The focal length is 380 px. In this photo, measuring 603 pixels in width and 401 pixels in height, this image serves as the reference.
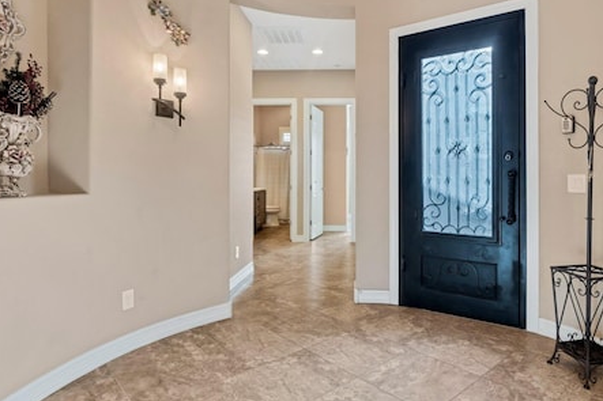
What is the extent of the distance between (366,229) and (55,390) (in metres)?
2.29

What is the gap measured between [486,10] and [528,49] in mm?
457

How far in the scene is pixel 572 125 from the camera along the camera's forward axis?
2219 millimetres

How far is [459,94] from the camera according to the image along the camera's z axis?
282cm

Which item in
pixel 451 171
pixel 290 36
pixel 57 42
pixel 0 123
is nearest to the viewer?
pixel 0 123

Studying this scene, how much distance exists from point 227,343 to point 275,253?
2926 mm

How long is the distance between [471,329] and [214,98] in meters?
2.68

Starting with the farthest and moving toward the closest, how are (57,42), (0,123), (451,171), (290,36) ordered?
1. (290,36)
2. (451,171)
3. (57,42)
4. (0,123)

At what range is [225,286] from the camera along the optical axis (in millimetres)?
3311

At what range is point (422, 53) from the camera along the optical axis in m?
2.99

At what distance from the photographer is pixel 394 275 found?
3.32 m

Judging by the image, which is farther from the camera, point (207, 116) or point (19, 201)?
point (207, 116)

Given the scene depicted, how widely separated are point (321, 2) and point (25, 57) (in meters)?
2.14

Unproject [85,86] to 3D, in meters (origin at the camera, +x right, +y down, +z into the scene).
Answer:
(-1.26, -0.69, 2.42)

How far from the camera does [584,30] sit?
7.01ft

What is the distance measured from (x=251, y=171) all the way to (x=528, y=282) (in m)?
3.16

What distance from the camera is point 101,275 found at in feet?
8.45

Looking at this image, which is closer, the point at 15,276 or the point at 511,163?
the point at 15,276

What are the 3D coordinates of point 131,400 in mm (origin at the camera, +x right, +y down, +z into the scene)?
(-850, 1020, 2179)

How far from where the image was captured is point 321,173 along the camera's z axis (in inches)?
281

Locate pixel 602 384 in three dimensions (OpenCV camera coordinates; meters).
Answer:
(1.67, 1.02, 1.95)

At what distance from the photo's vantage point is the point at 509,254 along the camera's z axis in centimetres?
266

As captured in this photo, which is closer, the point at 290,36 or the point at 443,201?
the point at 443,201
